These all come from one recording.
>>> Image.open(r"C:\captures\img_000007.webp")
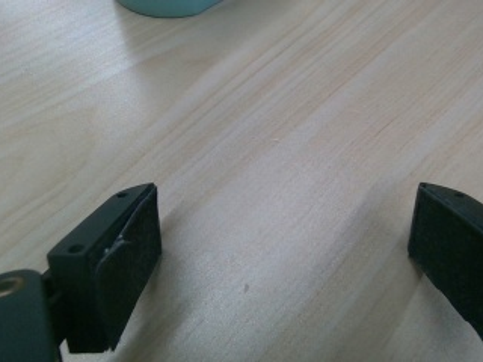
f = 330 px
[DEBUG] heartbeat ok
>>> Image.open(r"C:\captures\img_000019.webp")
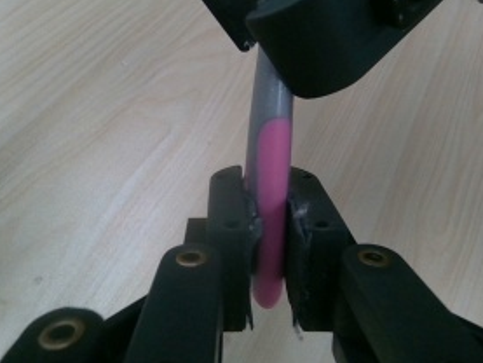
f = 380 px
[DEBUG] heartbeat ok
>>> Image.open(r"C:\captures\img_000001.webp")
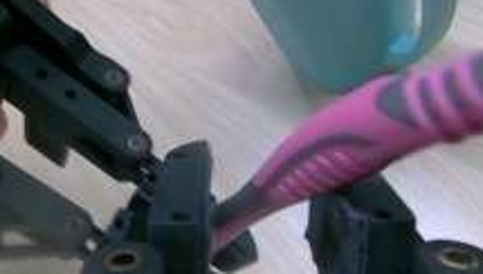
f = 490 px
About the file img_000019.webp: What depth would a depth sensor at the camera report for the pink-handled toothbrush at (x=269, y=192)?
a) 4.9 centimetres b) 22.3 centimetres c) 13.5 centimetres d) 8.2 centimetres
d
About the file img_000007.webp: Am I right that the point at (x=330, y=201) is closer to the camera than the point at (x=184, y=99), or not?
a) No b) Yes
b
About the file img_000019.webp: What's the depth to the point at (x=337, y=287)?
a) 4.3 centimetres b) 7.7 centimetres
b
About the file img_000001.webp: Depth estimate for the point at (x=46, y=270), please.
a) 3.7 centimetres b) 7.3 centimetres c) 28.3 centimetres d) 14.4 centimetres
c
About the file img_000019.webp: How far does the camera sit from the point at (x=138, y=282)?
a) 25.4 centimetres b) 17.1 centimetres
b
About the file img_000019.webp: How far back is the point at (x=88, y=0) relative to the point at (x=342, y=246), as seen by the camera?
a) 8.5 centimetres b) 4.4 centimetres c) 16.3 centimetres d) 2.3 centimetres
c
